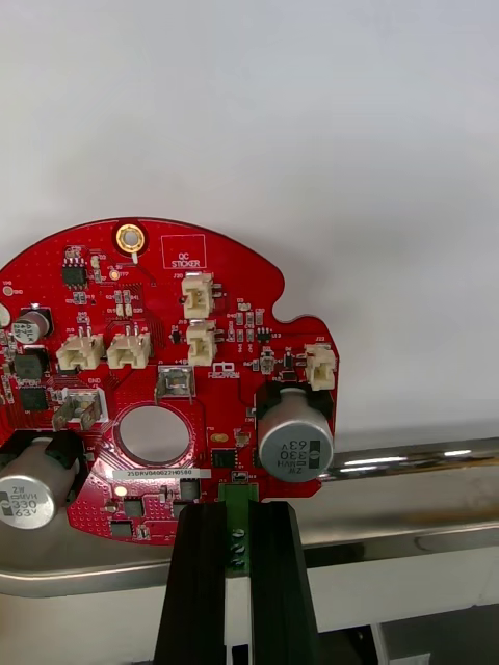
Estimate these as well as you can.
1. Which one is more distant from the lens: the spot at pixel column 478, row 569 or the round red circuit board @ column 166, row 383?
The spot at pixel column 478, row 569
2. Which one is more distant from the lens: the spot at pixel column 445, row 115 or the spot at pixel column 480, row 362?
The spot at pixel column 480, row 362
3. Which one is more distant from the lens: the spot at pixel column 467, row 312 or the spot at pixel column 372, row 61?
The spot at pixel column 467, row 312
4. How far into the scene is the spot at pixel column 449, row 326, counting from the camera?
About 5.6 inches
